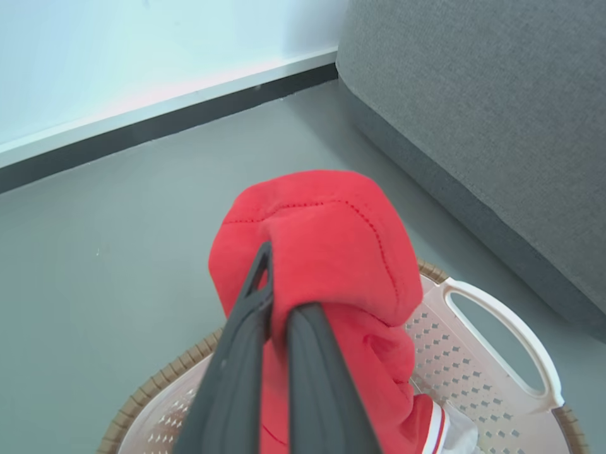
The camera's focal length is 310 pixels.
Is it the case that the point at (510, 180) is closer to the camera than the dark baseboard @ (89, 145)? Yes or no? yes
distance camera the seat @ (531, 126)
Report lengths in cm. The seat @ (531, 126) sits about 29.7 centimeters away.
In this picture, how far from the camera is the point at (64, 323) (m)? 0.301 meters, roughly.
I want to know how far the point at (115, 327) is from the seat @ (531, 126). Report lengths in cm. It comes to 46.5 centimeters.
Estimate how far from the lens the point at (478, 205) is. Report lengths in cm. Roughly 37.7 centimeters.
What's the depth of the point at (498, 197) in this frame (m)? 0.350 meters or so.
